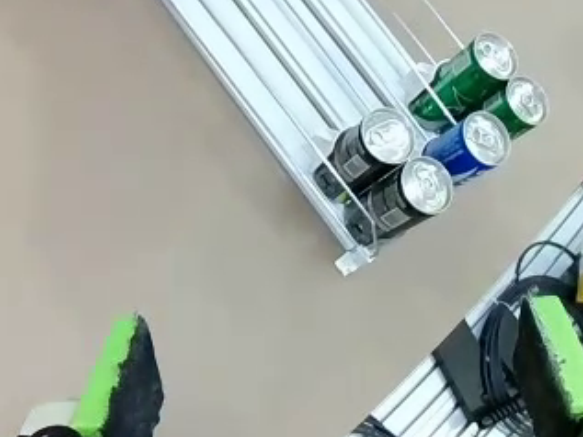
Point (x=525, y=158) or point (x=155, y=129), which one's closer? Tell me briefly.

I'd say point (x=155, y=129).

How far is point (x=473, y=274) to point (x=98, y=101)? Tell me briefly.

It comes to 0.425 m.

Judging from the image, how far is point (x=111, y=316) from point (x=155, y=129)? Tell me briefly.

Best guess: 0.181 m.

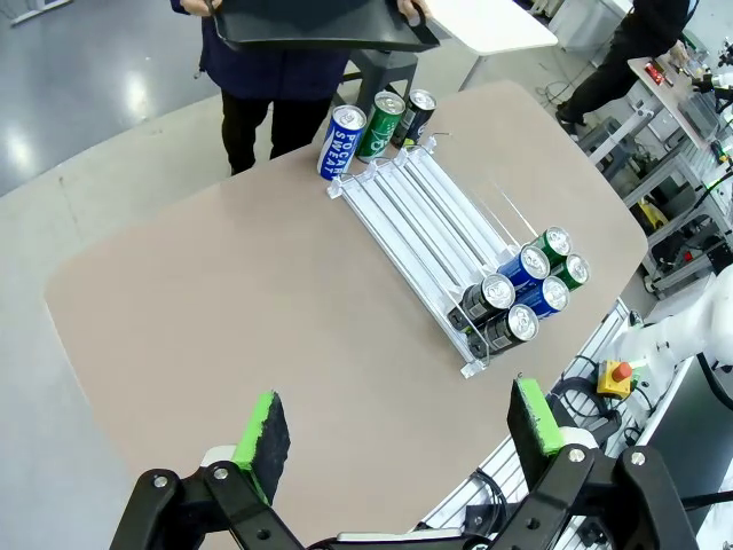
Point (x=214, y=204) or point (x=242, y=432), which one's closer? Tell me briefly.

I'd say point (x=242, y=432).

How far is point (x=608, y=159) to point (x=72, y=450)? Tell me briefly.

It comes to 3.068 m.

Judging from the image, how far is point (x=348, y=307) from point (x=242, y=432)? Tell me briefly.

Best guess: 0.235 m.

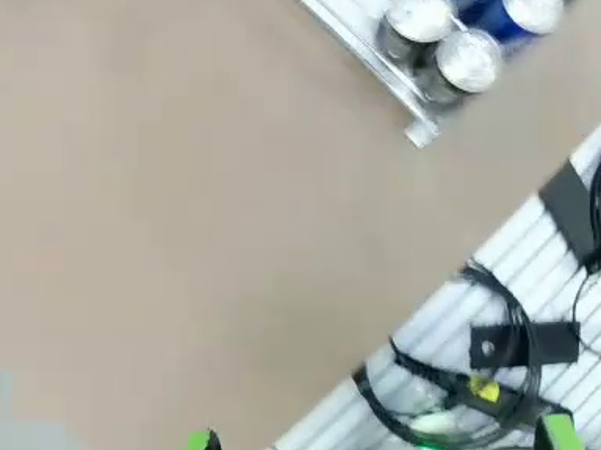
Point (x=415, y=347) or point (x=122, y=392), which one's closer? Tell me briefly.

I'd say point (x=122, y=392).

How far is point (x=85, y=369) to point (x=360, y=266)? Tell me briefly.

It comes to 0.308 m.

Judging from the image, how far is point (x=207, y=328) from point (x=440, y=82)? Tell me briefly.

Best guess: 0.321 m.

